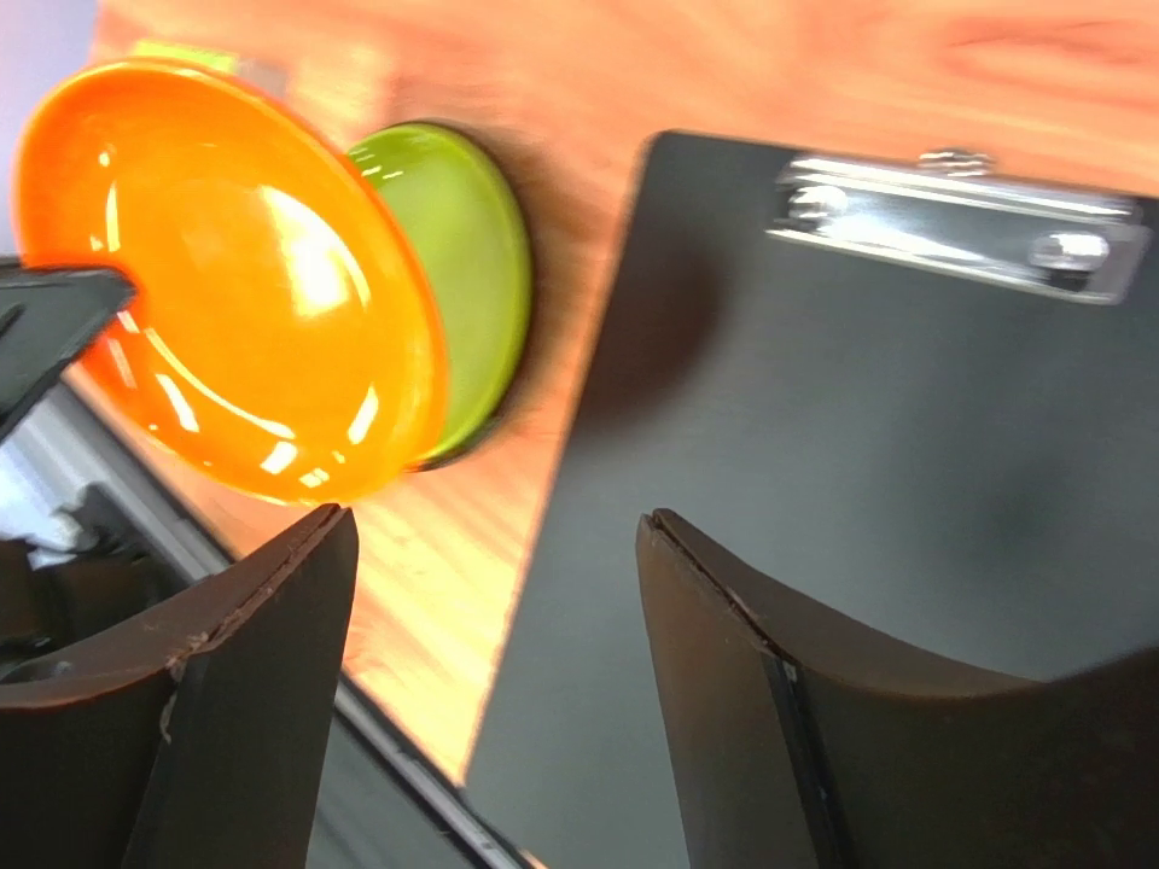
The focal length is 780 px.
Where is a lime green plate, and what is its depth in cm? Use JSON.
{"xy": [441, 185], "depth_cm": 33.9}
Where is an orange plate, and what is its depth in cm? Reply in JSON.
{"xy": [269, 357], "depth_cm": 28.2}
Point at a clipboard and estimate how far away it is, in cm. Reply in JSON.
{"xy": [930, 384], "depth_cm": 24.3}
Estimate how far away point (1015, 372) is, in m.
0.23
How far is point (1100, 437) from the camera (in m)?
0.22
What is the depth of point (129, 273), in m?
0.27
